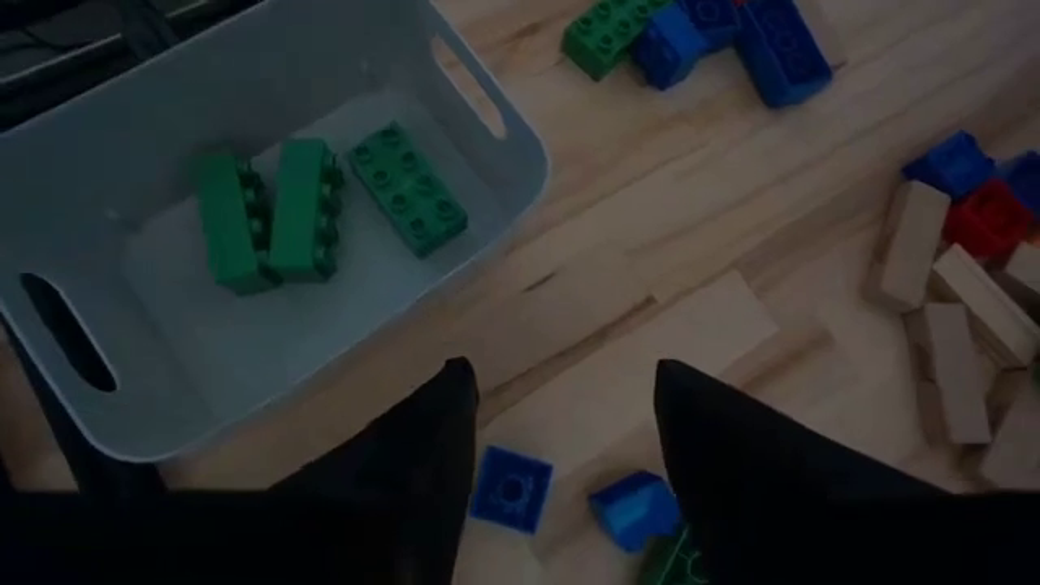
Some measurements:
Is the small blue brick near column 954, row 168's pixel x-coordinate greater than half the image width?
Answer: yes
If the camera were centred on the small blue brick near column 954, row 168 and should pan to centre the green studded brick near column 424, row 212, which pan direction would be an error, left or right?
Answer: right
